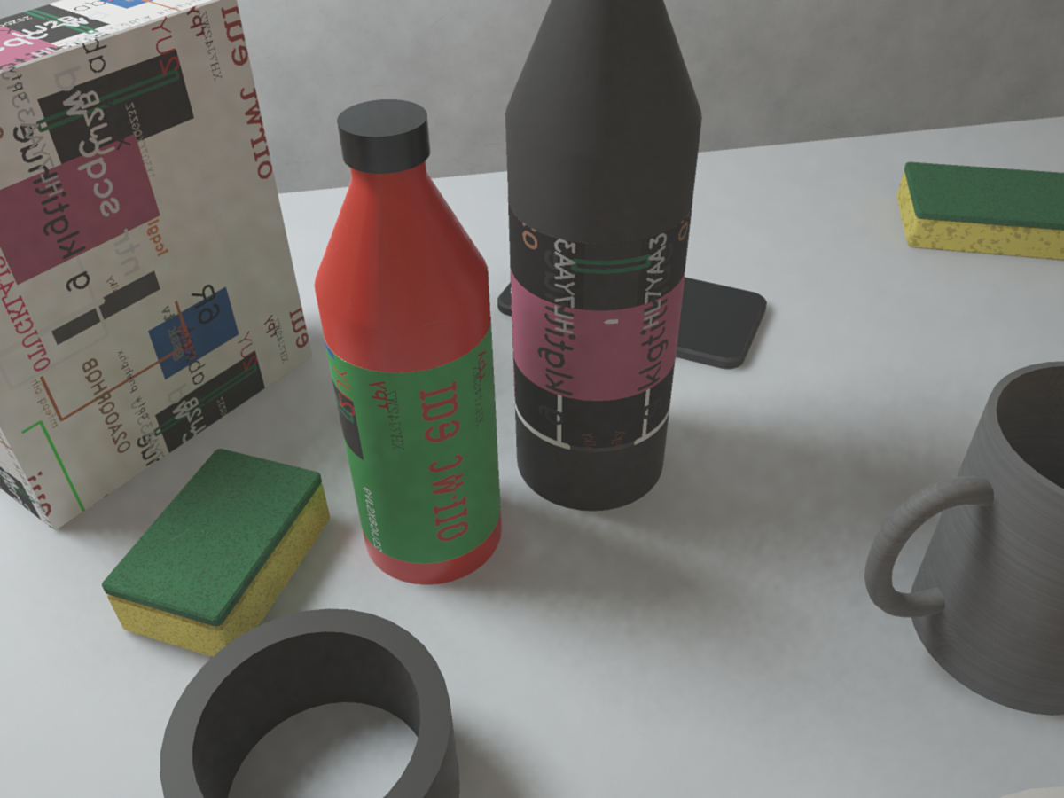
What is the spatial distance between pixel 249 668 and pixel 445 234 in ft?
0.57

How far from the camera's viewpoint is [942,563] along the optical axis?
36.8 cm

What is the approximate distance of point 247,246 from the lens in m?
0.47

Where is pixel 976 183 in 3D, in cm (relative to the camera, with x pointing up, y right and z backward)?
(14.9, 30.7, -63.7)

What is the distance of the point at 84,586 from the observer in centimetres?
41.9

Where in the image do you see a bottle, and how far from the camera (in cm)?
[410, 355], 33.2 cm

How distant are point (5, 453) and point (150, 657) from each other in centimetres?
11.8

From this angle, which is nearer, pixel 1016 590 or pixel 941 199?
pixel 1016 590

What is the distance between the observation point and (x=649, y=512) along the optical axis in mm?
448

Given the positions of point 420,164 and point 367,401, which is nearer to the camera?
point 420,164

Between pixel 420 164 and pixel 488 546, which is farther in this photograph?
pixel 488 546

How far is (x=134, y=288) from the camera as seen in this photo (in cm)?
42.8

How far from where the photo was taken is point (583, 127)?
1.073 ft

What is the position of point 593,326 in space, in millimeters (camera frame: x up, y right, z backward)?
(30, 25, -378)

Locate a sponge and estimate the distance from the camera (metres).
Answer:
(219,552), 0.392 metres

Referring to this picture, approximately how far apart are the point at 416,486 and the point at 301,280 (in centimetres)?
28.0

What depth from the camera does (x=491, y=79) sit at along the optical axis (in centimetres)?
96.7

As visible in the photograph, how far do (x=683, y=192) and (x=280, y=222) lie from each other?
23.1cm

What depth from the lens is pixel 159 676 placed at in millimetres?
383
